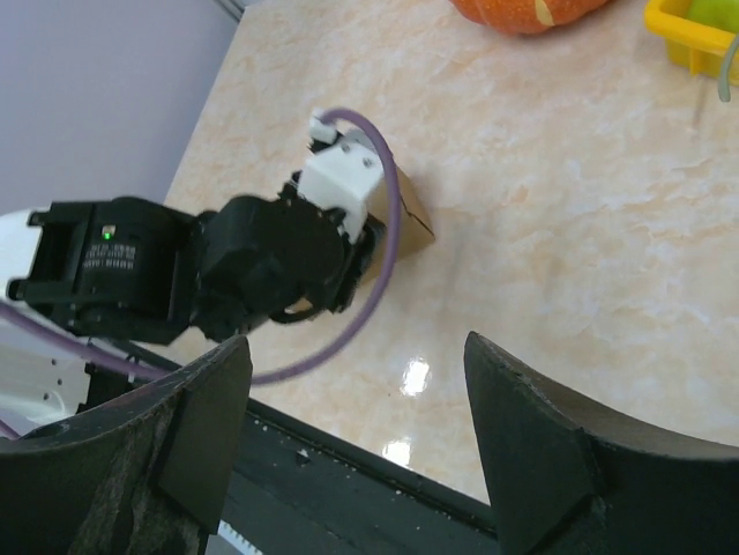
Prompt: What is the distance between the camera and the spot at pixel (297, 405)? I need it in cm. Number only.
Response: 50.9

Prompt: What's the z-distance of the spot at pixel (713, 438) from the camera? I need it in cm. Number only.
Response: 30.0

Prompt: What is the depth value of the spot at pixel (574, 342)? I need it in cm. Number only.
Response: 36.8

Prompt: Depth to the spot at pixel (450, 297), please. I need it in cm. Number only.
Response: 44.5

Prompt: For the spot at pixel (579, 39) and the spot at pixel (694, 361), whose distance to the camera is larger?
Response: spot at pixel (579, 39)

